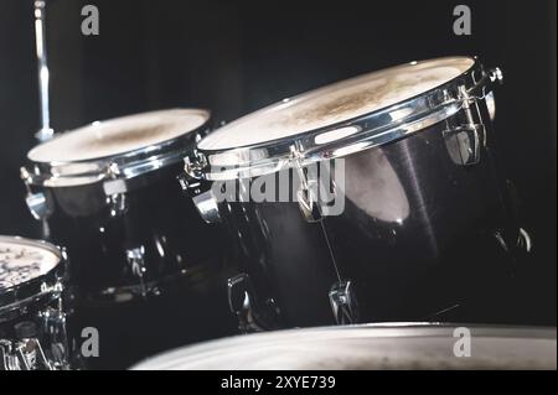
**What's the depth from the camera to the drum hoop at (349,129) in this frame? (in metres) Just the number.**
1.18

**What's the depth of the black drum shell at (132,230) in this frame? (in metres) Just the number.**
1.40

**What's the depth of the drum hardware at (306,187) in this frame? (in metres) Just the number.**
1.19

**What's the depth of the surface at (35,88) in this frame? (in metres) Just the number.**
1.47

